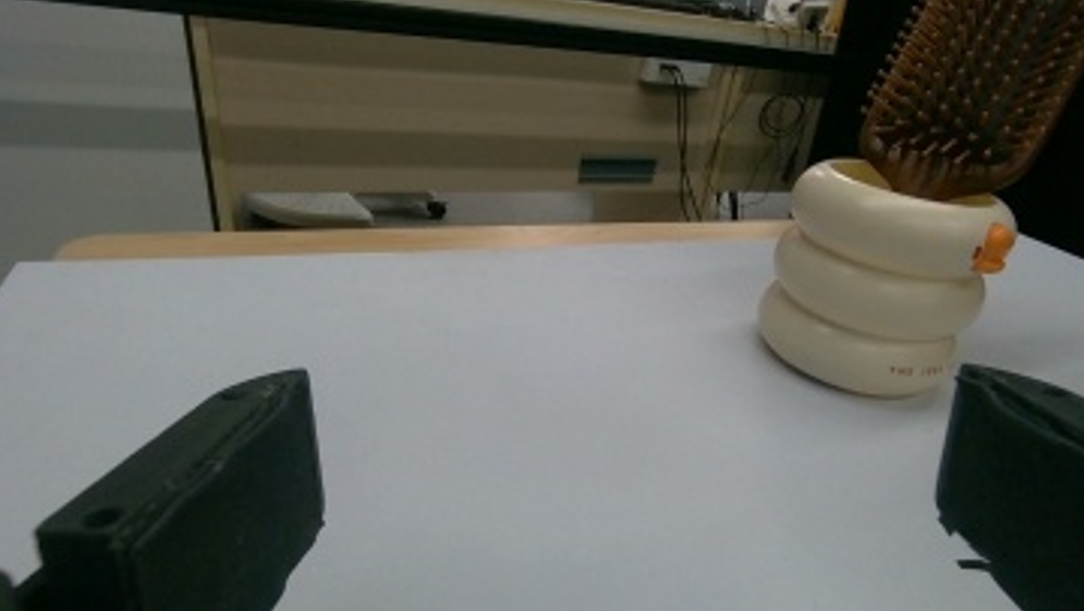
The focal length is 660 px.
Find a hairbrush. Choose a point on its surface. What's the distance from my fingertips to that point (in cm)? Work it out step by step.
Where the fingertips would meet: at (616, 395), depth ≈ 11.4 cm
Hairbrush: at (992, 55), depth ≈ 30.3 cm
Forward = object depth - fingertip depth = 30.3 - 11.4 = 18.9 cm
Right of the fingertips ≈ 19.2 cm
Down from the fingertips ≈ -14.6 cm
Distance = √(forward² + right² + down²) = √(18.9² + 19.2² + (-14.6)²) = 30.6 cm
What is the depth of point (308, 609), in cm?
18.6
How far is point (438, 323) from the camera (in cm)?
34.0
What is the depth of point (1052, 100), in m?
0.298
